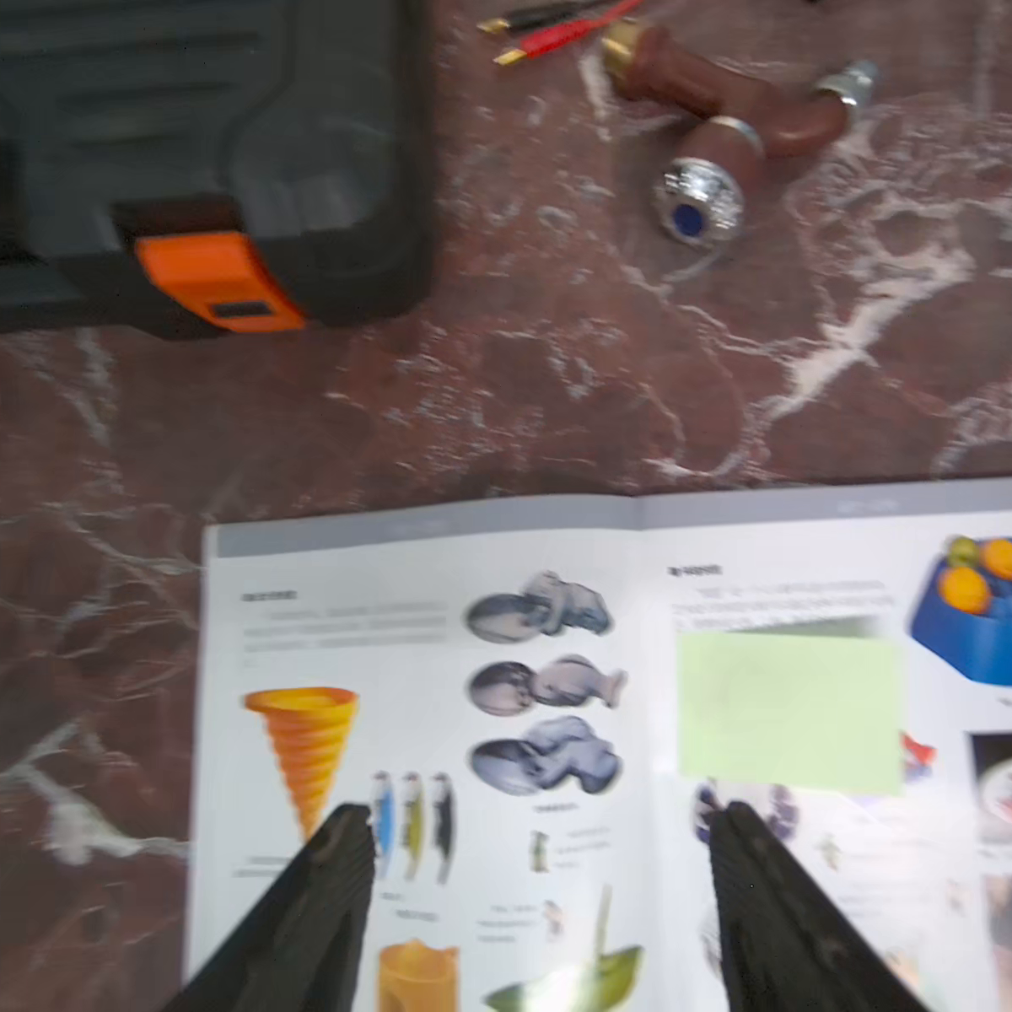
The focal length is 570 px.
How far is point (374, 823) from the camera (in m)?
0.215
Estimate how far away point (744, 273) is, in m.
0.250
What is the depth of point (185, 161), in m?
0.183
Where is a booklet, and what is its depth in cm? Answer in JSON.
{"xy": [442, 651], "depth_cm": 22.4}
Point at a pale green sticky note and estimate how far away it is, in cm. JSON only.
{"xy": [785, 704], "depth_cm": 21.8}
